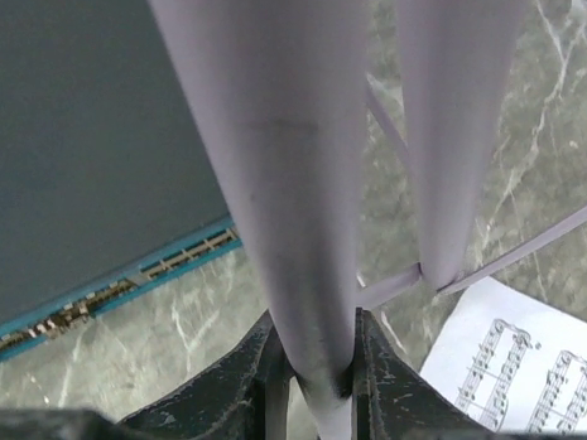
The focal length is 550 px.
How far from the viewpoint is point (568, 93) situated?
0.347m

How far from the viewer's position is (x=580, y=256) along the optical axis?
310 millimetres

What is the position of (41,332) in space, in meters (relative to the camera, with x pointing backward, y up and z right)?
(-0.324, -0.065, -0.144)

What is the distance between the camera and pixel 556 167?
1.088ft

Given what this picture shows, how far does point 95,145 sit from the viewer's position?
13.42 inches

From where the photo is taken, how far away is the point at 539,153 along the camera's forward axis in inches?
13.26

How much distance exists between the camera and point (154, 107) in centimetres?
34.3

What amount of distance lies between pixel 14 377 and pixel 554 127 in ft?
1.226

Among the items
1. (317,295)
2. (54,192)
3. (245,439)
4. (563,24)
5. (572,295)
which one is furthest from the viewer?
(563,24)

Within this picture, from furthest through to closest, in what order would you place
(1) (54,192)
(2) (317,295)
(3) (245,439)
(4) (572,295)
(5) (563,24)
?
(5) (563,24) → (1) (54,192) → (4) (572,295) → (2) (317,295) → (3) (245,439)

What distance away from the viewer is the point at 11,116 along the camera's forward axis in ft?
1.174

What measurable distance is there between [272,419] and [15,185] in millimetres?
313

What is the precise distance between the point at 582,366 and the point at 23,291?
0.315 m

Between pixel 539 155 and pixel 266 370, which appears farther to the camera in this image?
pixel 539 155

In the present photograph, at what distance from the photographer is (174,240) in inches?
12.25

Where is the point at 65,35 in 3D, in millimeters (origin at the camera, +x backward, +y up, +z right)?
(-373, 118, -146)

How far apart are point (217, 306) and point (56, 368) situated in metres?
0.106

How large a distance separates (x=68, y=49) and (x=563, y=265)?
1.106ft

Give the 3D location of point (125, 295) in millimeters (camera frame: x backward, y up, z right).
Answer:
(-341, -47, -101)

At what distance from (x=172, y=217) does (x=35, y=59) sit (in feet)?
0.489

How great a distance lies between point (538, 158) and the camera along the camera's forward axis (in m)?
0.335

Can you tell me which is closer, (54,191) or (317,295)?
(317,295)

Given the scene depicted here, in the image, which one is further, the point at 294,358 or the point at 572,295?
the point at 572,295
